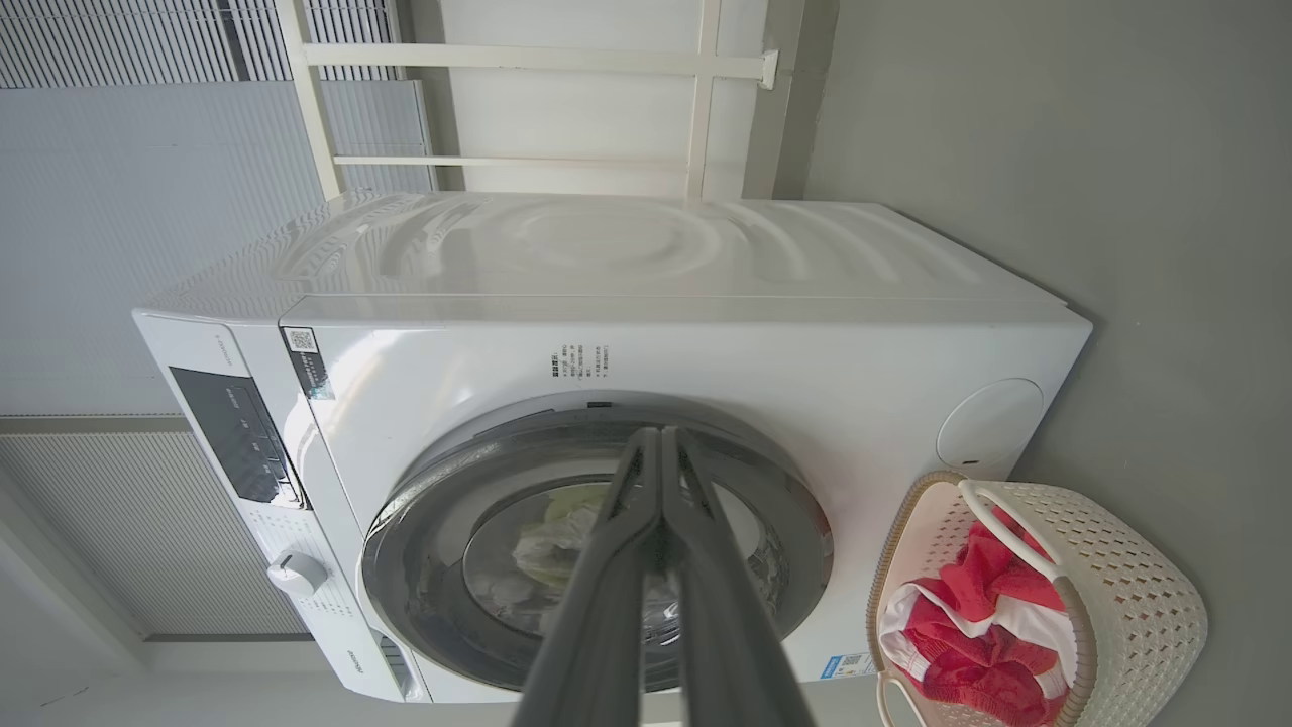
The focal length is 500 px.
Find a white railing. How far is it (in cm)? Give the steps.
Position in the image: (702, 64)
Opposite edges: (299, 99), (711, 99)
Span in pixels = 711 - 299 = 412 px
True span: about 74.8 cm
Distance = focal length * true span / span in pixels = 500 * 74.8 / 412 = 90.8 cm
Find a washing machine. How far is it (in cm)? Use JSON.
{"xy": [424, 356], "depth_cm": 37.1}
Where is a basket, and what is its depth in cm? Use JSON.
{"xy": [1133, 602], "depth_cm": 31.4}
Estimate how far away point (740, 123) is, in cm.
99.6
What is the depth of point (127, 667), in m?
1.588
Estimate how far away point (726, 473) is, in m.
0.403
